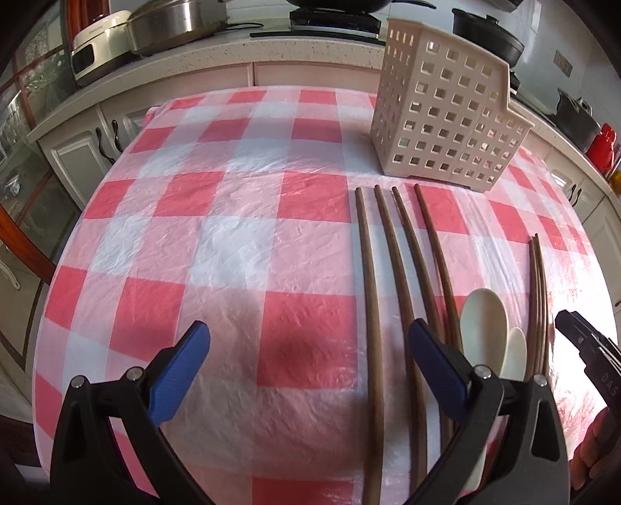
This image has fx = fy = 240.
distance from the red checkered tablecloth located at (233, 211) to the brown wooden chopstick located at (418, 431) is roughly 20.1 centimetres
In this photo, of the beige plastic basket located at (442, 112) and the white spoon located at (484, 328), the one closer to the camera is the white spoon.
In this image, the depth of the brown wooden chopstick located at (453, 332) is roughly 13.2 centimetres.
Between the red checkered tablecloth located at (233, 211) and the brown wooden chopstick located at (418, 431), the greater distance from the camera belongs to the red checkered tablecloth.
